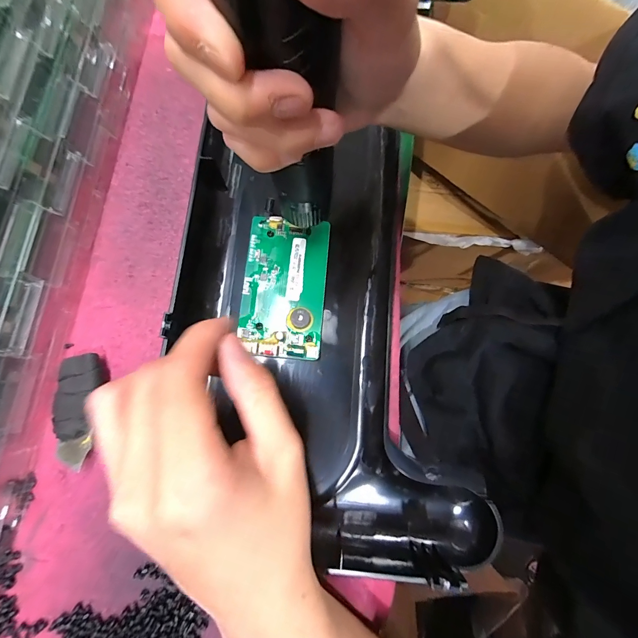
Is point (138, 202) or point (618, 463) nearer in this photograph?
point (618, 463)

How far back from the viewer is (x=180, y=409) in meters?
0.12

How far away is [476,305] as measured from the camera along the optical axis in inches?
16.22

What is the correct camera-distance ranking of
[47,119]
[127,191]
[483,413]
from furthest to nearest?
[483,413]
[127,191]
[47,119]

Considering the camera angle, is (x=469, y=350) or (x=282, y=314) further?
(x=469, y=350)

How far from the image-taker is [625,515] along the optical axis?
214mm

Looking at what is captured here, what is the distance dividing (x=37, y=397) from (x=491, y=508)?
311 millimetres

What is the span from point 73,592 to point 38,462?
86 mm

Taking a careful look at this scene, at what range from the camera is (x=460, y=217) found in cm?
56.8

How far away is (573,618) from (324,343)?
0.23 metres

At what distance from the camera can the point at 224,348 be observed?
152mm

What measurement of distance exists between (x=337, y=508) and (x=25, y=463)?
21.4 centimetres

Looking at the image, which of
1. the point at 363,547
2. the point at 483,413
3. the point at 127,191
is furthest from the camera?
the point at 483,413

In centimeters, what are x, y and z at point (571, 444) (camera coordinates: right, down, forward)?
(19.3, 9.6, 25.8)

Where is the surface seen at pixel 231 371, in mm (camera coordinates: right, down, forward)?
(-39, 23, 148)

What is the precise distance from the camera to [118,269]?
26.0cm

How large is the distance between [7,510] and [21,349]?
10.7cm

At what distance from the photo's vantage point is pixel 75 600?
0.697 ft

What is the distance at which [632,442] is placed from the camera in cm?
22.4

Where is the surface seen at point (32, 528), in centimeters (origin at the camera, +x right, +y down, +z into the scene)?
(-18.9, 13.8, 22.2)

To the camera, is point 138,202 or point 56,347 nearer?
point 56,347

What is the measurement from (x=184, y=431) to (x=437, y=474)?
0.17 metres

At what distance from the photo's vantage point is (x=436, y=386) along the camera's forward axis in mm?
399
